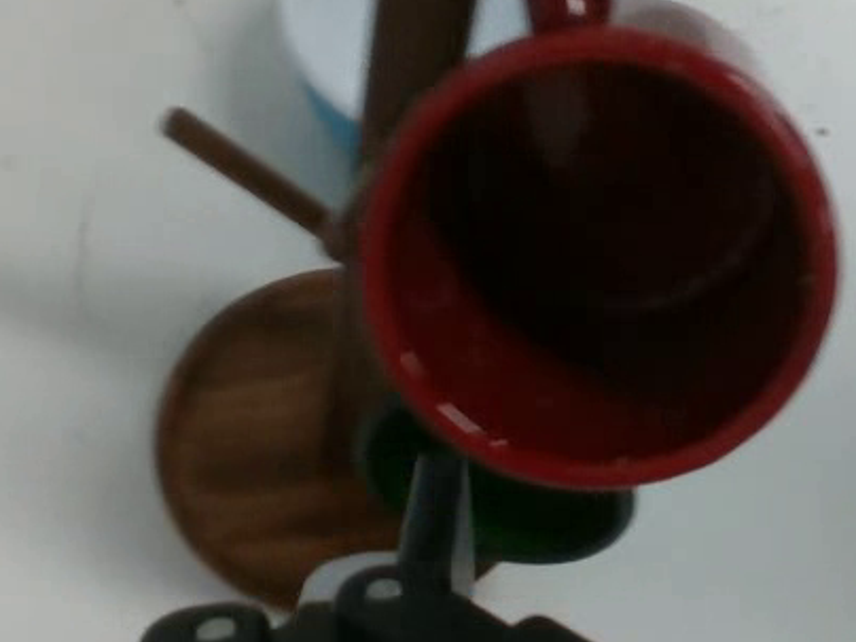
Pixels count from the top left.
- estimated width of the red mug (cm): 9.6
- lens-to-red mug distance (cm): 35.4
